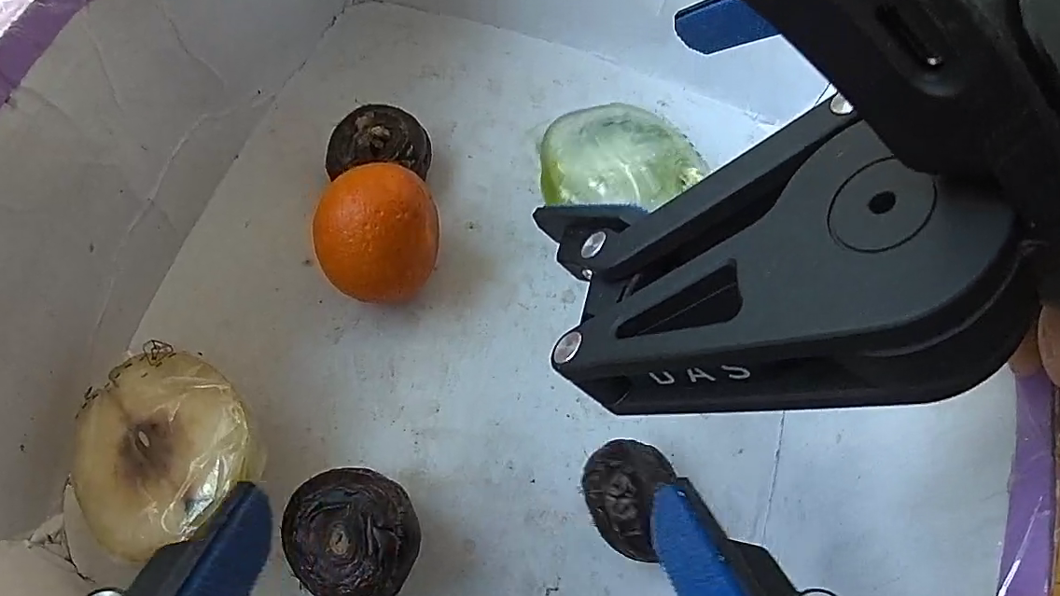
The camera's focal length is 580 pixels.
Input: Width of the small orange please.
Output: 1.5 inches
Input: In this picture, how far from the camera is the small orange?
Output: 6.2 inches
